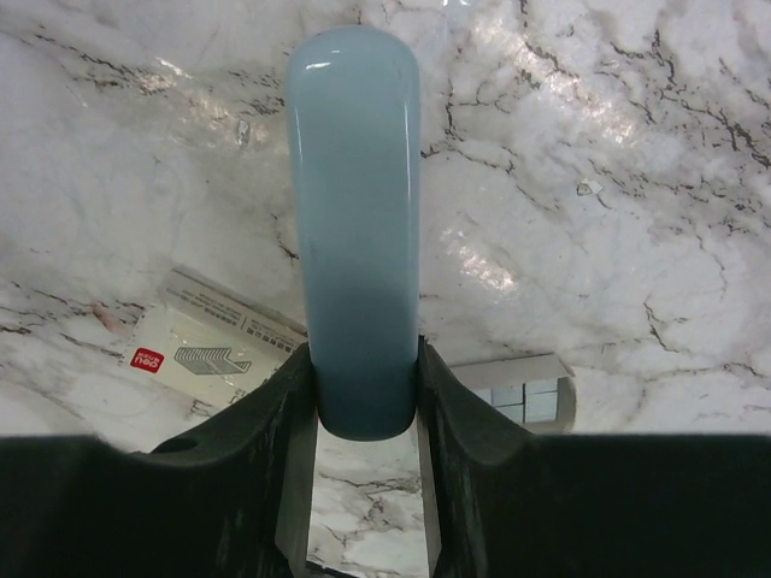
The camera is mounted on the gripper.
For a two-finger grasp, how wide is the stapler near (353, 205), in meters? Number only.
0.028

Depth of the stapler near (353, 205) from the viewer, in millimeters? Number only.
108

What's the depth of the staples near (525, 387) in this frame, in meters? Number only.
0.173

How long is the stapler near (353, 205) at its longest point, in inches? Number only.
4.2

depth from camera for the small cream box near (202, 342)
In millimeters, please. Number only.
147

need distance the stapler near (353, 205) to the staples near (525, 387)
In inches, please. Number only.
4.1

